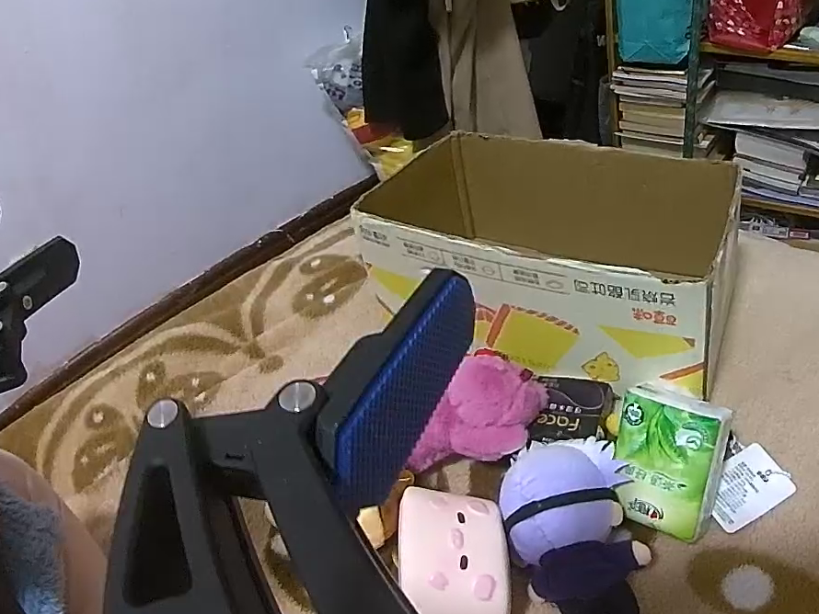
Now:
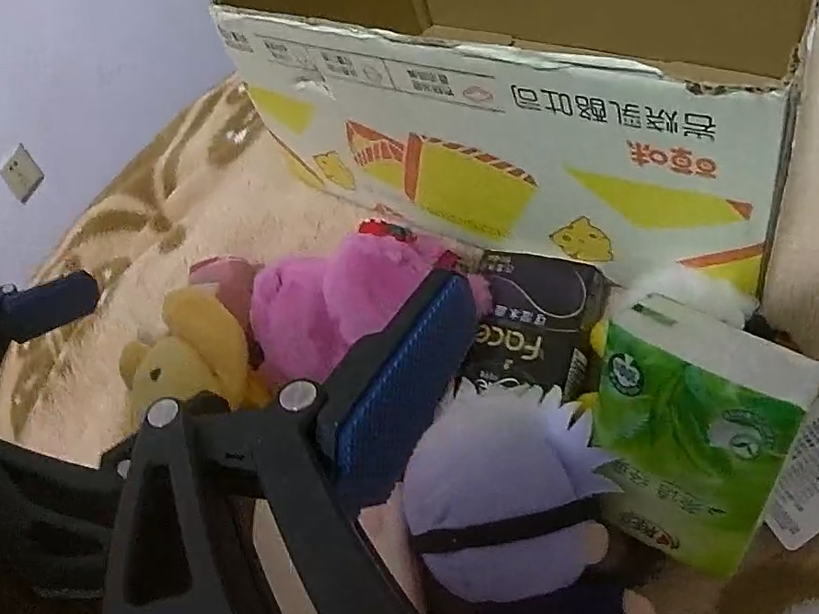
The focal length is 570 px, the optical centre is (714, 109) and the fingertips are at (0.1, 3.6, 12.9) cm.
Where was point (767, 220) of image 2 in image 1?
[703, 348]
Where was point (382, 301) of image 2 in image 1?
[491, 393]
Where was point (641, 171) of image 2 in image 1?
[638, 324]
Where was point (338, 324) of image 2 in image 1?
[458, 408]
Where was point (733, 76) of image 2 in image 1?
[682, 276]
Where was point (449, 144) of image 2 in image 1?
[529, 311]
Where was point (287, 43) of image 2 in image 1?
[424, 246]
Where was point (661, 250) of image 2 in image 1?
[647, 370]
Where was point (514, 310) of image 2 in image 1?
[561, 405]
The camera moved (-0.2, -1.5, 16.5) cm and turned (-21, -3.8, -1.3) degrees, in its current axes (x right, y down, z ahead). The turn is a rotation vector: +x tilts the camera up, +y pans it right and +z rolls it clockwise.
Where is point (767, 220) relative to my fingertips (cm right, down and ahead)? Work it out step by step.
In image 1: (703, 348)
Lens distortion: too large to triangulate
Depth by eye ≈ 16.4 cm
Right of the camera = (x - centre x) · depth / focal length = (767 - 714) · 16.4 / 570 = 1.5 cm
Down from the camera = (y - centre y) · depth / focal length = (220 - 109) · 16.4 / 570 = 3.2 cm
Offset = (right, down, depth) - fingertips = (1.5, 3.2, 16.4) - (0.1, 3.6, 12.9) = (1.4, -0.4, 3.5) cm
Between the fingers? no
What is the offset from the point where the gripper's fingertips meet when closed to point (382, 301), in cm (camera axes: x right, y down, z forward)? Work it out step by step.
In image 1: (491, 393)
Lens distortion: significant, but it mostly cancels in the depth
With the camera's turn undone = (491, 393) rotated by (21, 3.8, 1.3) degrees = (550, 156)
Shift in x = 550 - 382 = 168 px
Pixels from centre = 550 - 714 = -164 px
Depth = (focal length · move right - pixels from centre · move ahead) / shift = (570 · (-0.2) - (-164) · 16.5) / 168 = (-114 - (-2706)) / 168 = 2592 / 168 = 15.4 cm
Right of the camera ≈ -10.7 cm
Down from the camera ≈ 6.3 cm
Offset = (right, down, depth) - fingertips = (-10.7, 6.3, 15.4) - (0.1, 3.6, 12.9) = (-10.8, 2.7, 2.5) cm
Between the fingers? no
